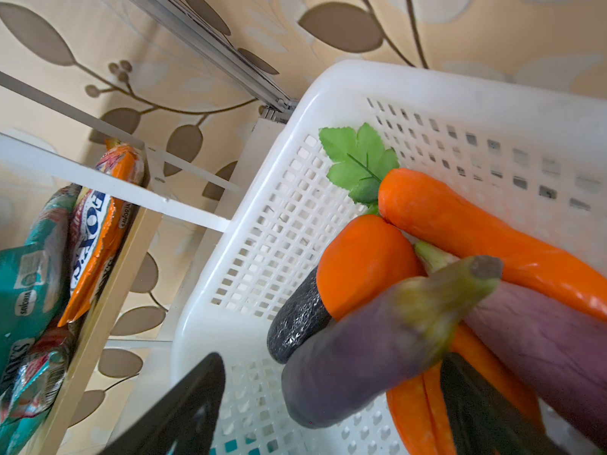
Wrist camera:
- Using depth, how far is the surface at (33,50) from the surface at (525,98)? (in mm) No need to be exact. Format: JSON
- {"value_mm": 590}
- What is the distance between the camera and the surface at (132,99)? (in mm) No need to be exact. Format: JSON
- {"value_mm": 471}
- Estimate the camera's range to the surface at (494,426). (in mm) No need to be exact. Format: JSON
- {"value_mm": 61}
- Find the distance between the surface at (148,99) and the camera. (in mm) No need to be exact. Format: JSON
- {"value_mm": 479}
- Where along the depth axis is the surface at (318,240), counting from the camera? (in mm) No need to be exact. Format: JSON
- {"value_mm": 233}
- Compared to the surface at (570,411), how much farther from the lens is the surface at (33,50)? (in mm) No need to be exact. Format: JSON
- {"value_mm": 335}
- Distance of the surface at (525,98) from camera < 60 millimeters? Format: JSON
- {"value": false}
- What's the spatial distance between the surface at (132,99) and the surface at (570,411)? (in mm) No need to be exact. Format: JSON
- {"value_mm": 603}
